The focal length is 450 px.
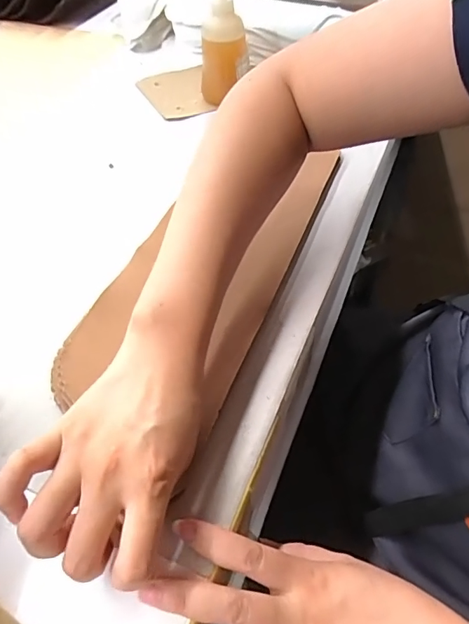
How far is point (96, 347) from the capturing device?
0.35m

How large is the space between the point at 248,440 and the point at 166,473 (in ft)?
0.27

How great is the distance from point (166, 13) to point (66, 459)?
0.67 metres

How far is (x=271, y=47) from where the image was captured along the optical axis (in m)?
0.60

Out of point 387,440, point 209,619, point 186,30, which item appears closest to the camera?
point 209,619

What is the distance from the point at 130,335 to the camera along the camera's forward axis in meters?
0.28

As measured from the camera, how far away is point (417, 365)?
0.48m

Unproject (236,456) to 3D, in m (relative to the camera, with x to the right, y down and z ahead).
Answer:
(0.002, 0.097, 0.304)

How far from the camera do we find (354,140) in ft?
1.11

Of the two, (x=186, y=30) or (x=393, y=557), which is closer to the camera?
(x=393, y=557)

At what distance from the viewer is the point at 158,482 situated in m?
0.24

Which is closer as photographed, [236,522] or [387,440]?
[236,522]

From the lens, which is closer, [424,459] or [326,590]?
[326,590]

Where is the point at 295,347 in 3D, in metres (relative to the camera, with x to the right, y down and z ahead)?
(0.047, 0.027, 0.346)

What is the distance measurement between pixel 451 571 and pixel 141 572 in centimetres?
30.2

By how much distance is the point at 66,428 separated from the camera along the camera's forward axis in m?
0.25

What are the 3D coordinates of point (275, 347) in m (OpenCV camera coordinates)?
(0.032, 0.028, 0.350)

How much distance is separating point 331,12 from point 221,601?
2.272ft

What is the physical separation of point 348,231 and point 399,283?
1.609ft

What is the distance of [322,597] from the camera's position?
262mm

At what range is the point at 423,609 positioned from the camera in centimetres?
26.4

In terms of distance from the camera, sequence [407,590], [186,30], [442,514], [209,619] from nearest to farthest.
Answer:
[209,619] → [407,590] → [442,514] → [186,30]

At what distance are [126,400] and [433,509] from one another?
0.935ft
